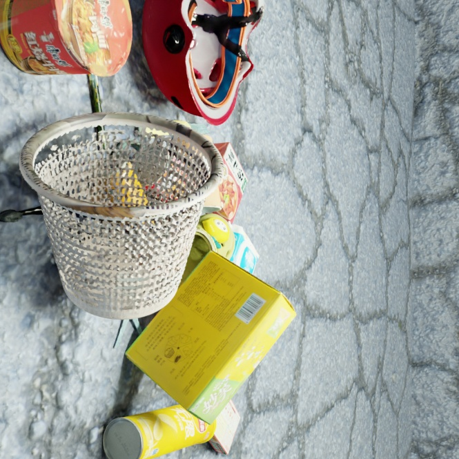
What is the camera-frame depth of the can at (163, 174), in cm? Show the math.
Opposite edges: (136, 175), (196, 176)
Physical size parallel to the image plane ~ 8.9 cm
Size in pixels = sqrt((196 - 136)**2 + (176 - 175)**2) = 60 px
Focal length ~ 630 px
Distance = focal length * physical size / size in pixels = 630 * 8.9 / 60 = 93.5 cm
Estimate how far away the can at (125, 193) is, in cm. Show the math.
Opposite edges: (122, 161), (122, 218)
Physical size parallel to the image plane ~ 8.1 cm
Size in pixels = 218 - 161 = 57 px
Distance = focal length * physical size / size in pixels = 630 * 8.1 / 57 = 89.5 cm
